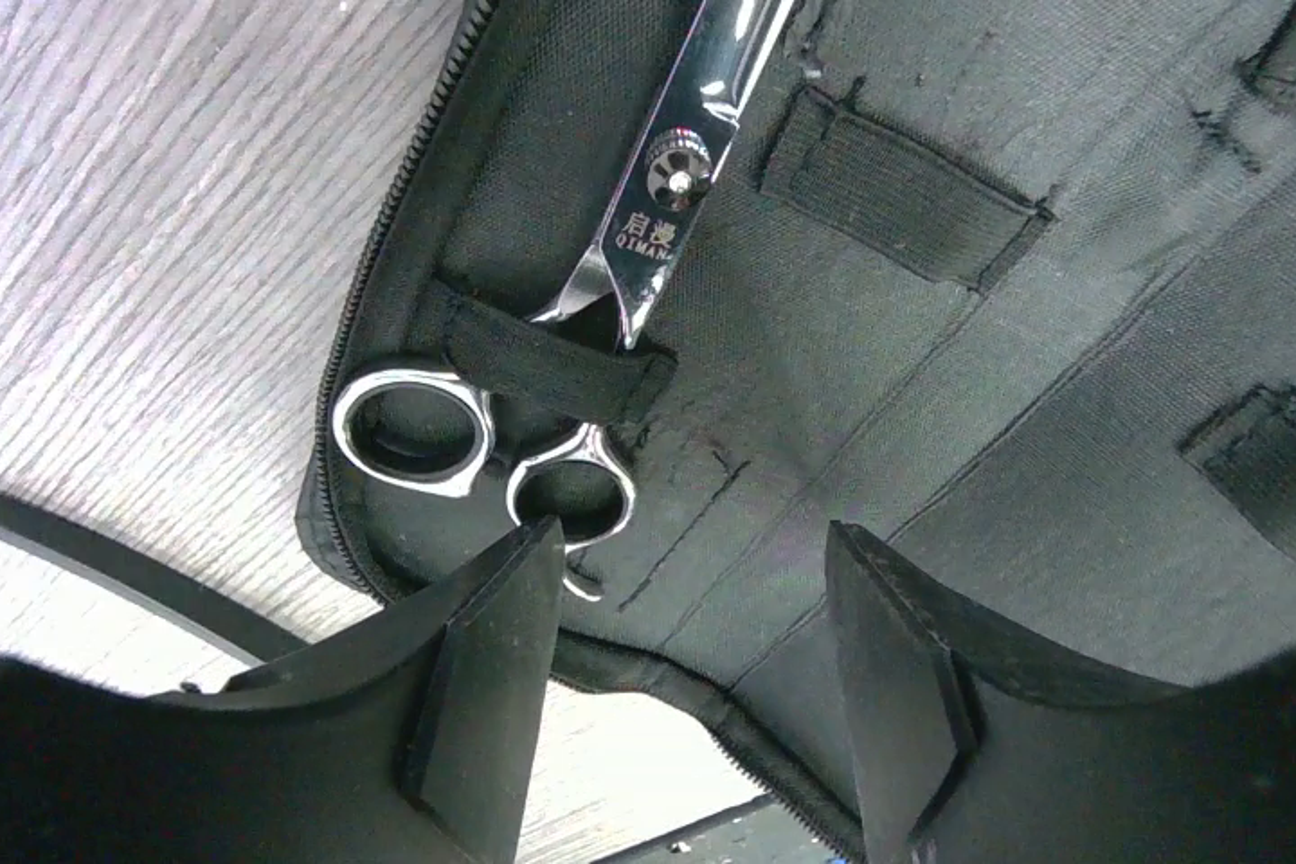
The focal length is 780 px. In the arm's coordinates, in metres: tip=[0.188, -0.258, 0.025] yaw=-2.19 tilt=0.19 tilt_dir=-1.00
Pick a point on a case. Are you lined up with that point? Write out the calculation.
Case: at (1095, 270)
Going straight down, the gripper lands at: (686, 496)
Error right in the image ≈ 0.065 m
Error up in the image ≈ 0.051 m
Image right, in the arm's axes = (cos(yaw), sin(yaw)) = (cos(-2.19), sin(-2.19)) = (-0.580, -0.814)
Image up, in the arm's axes = (-sin(yaw), cos(yaw)) = (0.814, -0.580)
Move = error right · image right + error up · image up = 0.065 · (-0.580, -0.814) + 0.051 · (0.814, -0.580) = (0.004, -0.082) m
Target = tip + move = (0.188, -0.258) + (0.004, -0.082) = (0.192, -0.340) m
Distance to move = √(0.004² + (-0.082)²) = 0.082 m
Lined up (within 0.02 m)? 0.082 ≥ 0.02, so no
